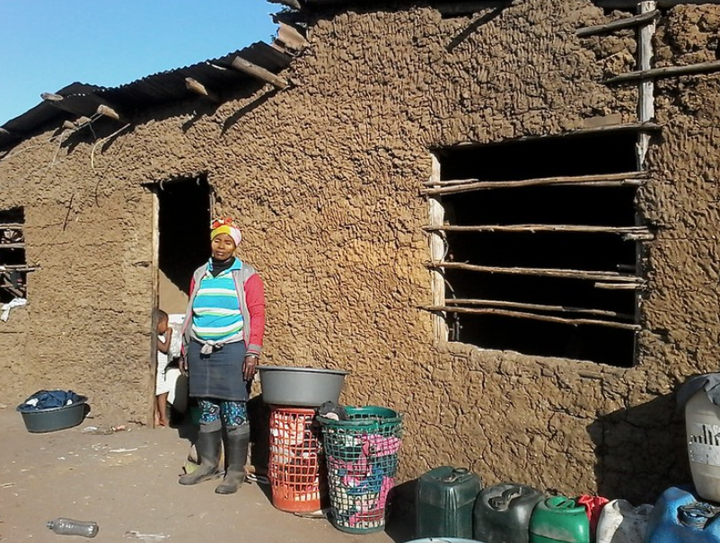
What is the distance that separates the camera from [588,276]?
378cm

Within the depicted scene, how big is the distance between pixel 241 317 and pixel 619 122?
107 inches

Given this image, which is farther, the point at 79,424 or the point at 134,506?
the point at 79,424

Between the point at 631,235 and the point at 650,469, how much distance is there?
116 cm

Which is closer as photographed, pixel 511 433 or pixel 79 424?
pixel 511 433

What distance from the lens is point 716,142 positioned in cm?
337

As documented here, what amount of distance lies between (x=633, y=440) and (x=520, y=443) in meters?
0.64

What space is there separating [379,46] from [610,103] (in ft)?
5.41

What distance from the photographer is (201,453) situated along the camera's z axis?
513cm

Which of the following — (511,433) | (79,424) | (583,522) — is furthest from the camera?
(79,424)

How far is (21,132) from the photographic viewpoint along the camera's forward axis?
764 cm

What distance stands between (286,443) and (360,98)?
231 centimetres

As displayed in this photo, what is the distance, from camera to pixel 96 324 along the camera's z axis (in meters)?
6.98

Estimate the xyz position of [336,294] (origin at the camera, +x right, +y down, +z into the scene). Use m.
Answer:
(-0.16, 0.16, 4.91)

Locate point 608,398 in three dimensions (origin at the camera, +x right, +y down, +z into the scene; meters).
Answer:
(1.27, 0.65, 3.65)

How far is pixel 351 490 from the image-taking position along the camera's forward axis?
13.6 feet

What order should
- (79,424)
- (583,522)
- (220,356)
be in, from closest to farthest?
(583,522) → (220,356) → (79,424)

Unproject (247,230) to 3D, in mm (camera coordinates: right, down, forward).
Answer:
(-863, -316, 5488)

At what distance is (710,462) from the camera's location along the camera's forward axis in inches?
114

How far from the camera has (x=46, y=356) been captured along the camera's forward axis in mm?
7488

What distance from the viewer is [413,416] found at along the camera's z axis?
447 cm

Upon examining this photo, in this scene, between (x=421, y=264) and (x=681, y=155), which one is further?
(x=421, y=264)

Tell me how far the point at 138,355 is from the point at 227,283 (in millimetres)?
2155
